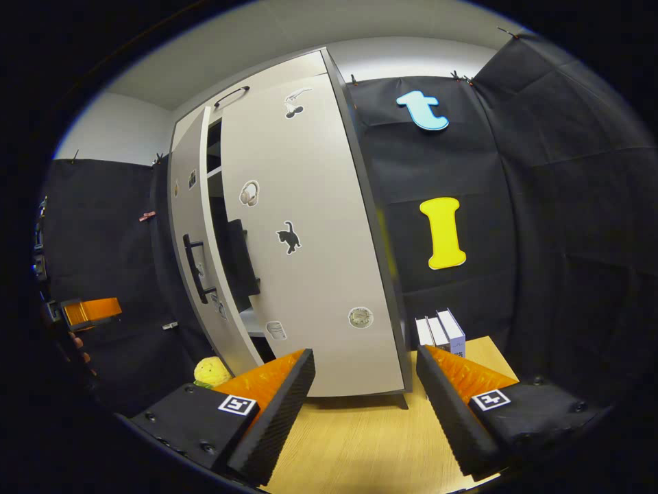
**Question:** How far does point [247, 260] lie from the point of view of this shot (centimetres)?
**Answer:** About 35.5 centimetres.

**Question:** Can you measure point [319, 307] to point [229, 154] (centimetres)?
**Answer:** About 37.8 centimetres.

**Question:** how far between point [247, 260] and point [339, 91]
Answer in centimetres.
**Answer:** About 39.9 centimetres.

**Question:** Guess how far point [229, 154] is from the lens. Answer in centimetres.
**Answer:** About 37.5 centimetres.

